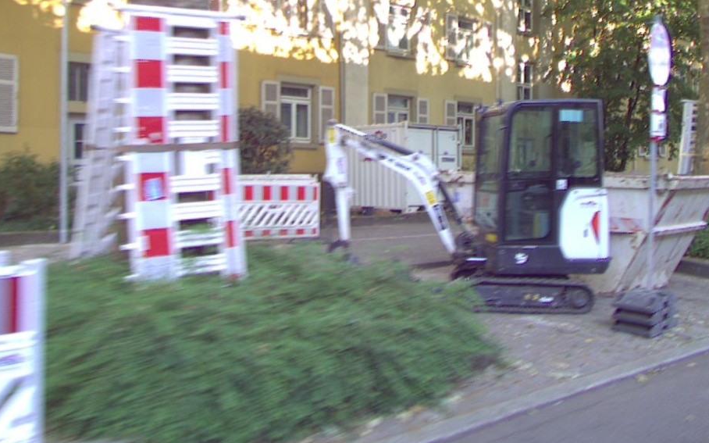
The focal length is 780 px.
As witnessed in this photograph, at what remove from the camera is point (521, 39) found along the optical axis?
94.9 feet

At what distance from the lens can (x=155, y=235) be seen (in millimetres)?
5622

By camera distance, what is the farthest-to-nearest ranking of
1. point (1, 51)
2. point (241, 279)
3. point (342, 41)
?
point (342, 41)
point (1, 51)
point (241, 279)

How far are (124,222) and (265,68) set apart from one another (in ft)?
49.6

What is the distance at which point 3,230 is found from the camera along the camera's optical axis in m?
13.4

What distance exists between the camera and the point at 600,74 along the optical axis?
3305cm

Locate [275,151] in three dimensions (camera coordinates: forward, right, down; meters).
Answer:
(17.80, -1.85, -1.56)

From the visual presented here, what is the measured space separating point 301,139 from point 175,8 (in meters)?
5.10

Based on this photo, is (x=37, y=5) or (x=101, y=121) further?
(x=37, y=5)

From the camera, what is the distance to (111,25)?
19.6ft

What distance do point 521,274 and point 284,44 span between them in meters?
13.5

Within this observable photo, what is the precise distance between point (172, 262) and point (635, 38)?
24659mm

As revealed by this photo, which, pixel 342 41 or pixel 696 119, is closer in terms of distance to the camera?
pixel 696 119

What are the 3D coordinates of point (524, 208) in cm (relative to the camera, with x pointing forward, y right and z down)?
(923, 198, -15)

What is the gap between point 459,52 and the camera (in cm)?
2683

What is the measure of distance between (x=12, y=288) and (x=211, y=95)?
45.7ft

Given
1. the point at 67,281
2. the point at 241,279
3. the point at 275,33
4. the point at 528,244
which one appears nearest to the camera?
the point at 67,281

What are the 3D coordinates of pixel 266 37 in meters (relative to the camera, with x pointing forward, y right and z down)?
(20.39, -2.36, -4.73)

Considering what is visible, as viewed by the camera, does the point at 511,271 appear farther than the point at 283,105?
No

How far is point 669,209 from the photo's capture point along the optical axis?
946cm

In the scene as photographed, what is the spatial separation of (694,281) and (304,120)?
43.1 feet

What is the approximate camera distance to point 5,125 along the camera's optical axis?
51.8 ft

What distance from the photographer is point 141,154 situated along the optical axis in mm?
5564
